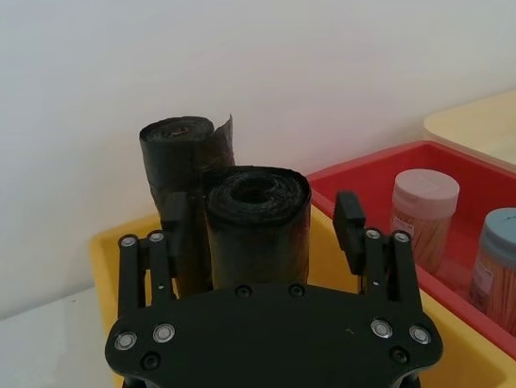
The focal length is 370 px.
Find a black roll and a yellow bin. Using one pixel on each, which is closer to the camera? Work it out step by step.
Black roll: pixel (255, 205), depth ≈ 15.5 cm
Yellow bin: pixel (473, 370), depth ≈ 18.7 cm
Comparison: 15.5 < 18.7
Closer: black roll
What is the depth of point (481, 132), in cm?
53.8
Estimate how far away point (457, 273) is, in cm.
33.9
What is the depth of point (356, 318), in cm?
10.5
